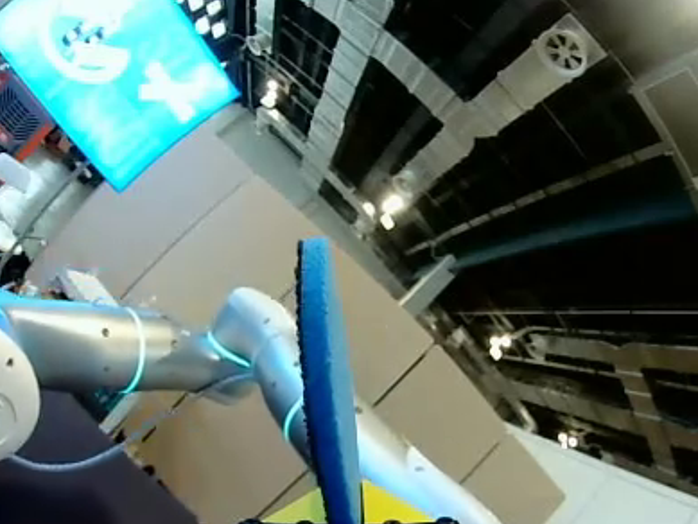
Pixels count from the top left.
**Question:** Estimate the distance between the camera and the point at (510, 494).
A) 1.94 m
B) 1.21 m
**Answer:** A) 1.94 m

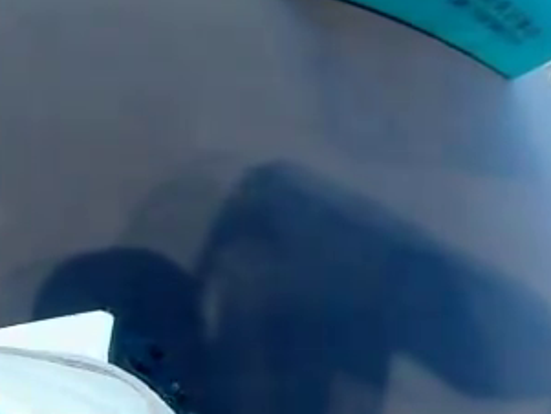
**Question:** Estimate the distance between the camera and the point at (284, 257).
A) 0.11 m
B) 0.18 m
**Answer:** B) 0.18 m

